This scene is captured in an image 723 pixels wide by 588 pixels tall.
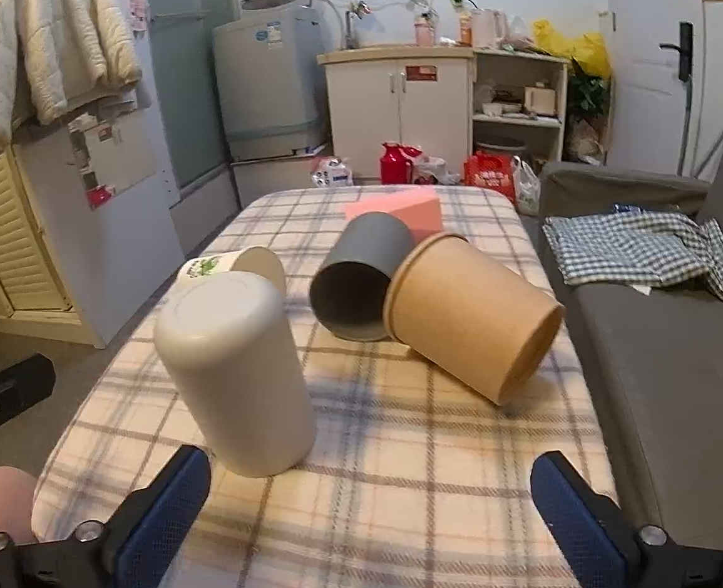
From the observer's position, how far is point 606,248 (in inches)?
29.93

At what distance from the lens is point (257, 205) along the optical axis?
58.2 centimetres

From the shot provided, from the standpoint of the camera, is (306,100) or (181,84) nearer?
(181,84)

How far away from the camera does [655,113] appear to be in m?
1.175

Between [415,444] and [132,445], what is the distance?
0.196 meters

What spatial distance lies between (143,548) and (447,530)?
15.4cm

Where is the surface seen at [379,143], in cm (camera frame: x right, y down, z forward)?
(8.8, -77.6, 188.9)

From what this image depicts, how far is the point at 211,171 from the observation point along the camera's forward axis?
186.2 centimetres

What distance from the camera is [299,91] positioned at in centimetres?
172.1

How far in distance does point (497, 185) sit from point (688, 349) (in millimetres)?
1347

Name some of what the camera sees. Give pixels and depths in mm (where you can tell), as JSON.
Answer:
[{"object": "plain white cup", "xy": [237, 376], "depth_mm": 163}, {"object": "grey sofa", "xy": [717, 345]}, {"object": "checked cloth", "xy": [648, 257], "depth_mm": 692}, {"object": "plaid table", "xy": [373, 514], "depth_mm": 178}, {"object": "brown paper cup", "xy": [473, 320], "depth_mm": 207}, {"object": "grey cup", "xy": [359, 285], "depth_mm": 334}]

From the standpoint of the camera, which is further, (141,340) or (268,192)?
(268,192)

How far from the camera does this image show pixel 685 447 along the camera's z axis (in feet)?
1.189

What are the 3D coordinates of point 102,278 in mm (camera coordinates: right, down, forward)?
(-925, -81, 1158)

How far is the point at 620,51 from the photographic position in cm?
136.6

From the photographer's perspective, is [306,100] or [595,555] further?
[306,100]

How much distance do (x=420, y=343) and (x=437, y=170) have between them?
1.624 metres

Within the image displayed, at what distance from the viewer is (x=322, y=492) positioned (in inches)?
7.58
